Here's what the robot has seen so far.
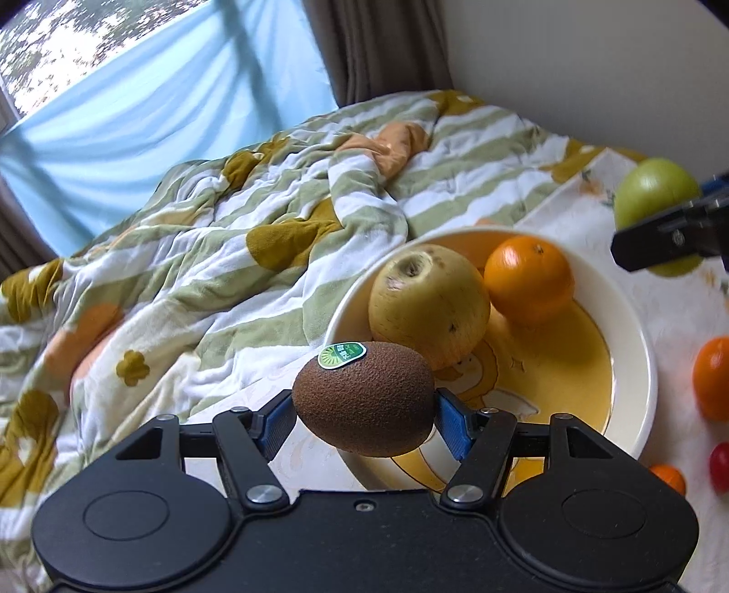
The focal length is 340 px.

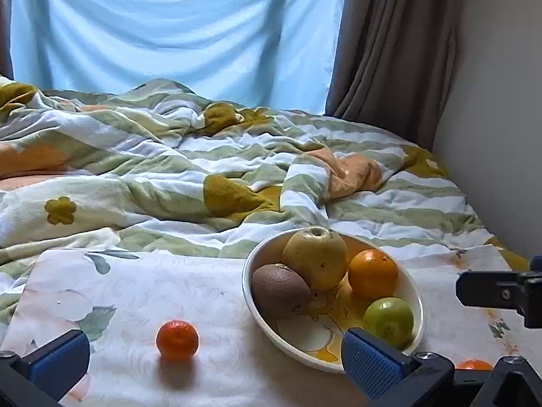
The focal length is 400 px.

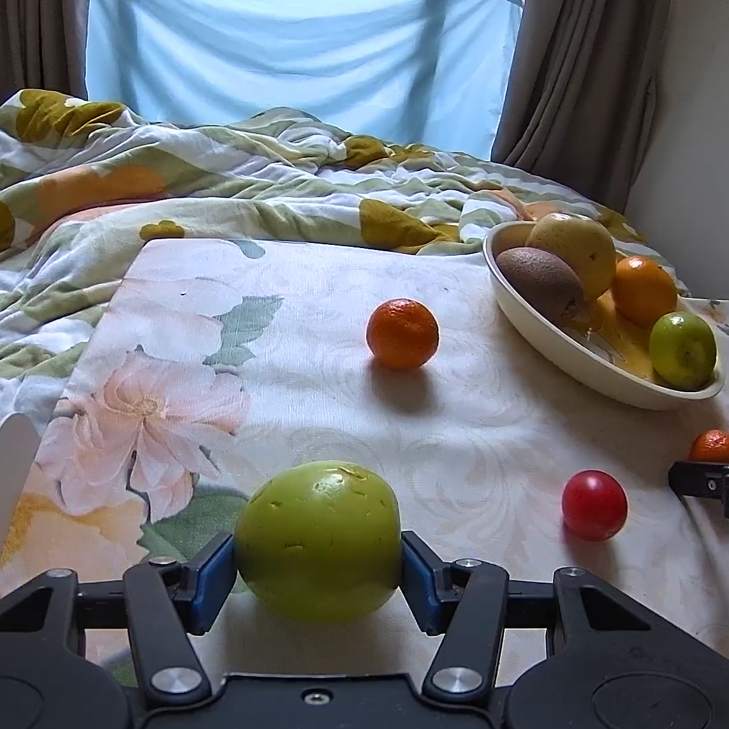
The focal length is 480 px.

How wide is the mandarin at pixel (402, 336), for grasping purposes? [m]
0.037
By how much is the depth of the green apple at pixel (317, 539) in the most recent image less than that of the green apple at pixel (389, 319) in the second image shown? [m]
0.221
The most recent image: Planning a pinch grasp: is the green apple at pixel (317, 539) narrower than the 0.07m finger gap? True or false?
true
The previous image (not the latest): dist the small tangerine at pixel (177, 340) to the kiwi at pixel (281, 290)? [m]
0.108
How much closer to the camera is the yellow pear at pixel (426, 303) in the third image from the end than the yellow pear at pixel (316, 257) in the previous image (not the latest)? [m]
0.222
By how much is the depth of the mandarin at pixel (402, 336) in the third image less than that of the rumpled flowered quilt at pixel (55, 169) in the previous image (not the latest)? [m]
0.648
